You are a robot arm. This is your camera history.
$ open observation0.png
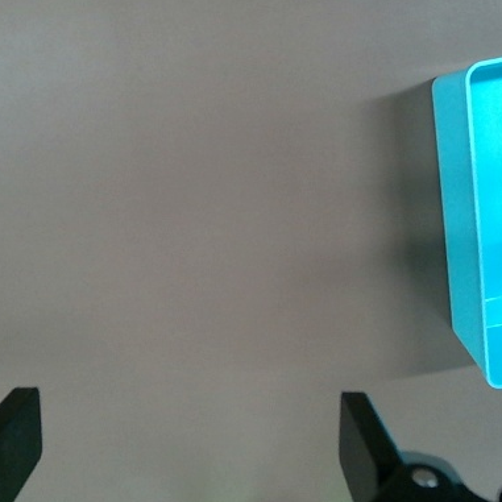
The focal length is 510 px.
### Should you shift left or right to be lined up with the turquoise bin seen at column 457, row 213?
Right

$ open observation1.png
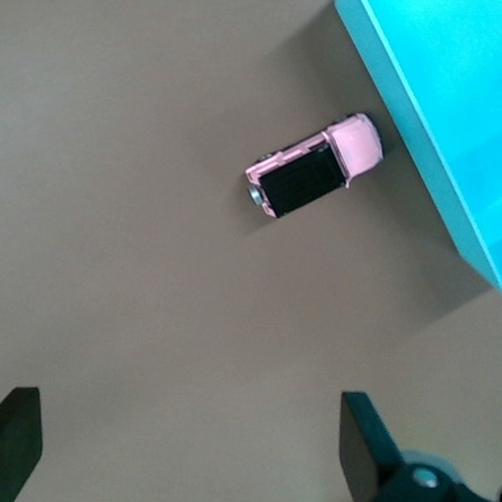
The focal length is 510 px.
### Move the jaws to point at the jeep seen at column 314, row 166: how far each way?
Right 9.0 cm and up 6.9 cm

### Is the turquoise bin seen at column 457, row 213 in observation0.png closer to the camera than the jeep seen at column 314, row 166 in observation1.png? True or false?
False

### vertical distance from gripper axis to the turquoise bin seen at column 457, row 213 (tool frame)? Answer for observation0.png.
Up 1.9 cm

